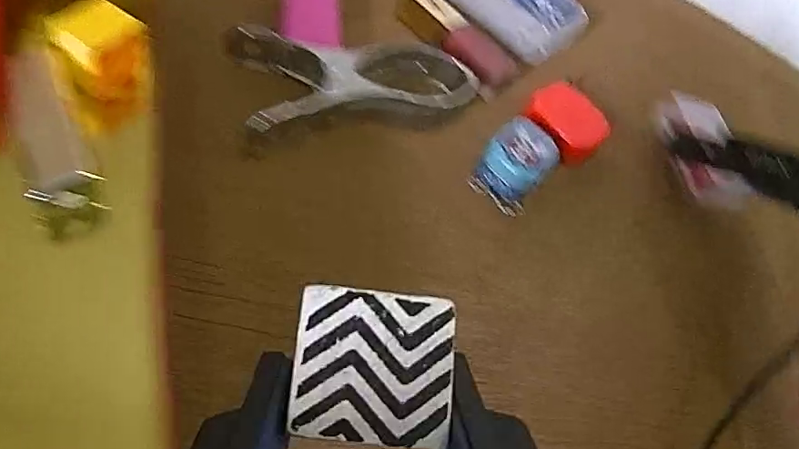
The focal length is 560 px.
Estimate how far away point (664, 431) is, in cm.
23.3
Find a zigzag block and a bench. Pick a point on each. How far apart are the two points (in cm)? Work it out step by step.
Zigzag block: pixel (373, 365), depth ≈ 10.3 cm
Bench: pixel (553, 245), depth ≈ 27.6 cm
Difference in the image plane ≈ 9.6 cm
Depth difference = 27.6 − 10.3 = 17.3 cm
Distance = √(difference in the image plane² + depth difference²) = √(9.6² + 17.3²) = 19.8 cm
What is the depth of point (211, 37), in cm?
28.8
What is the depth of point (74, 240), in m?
0.208
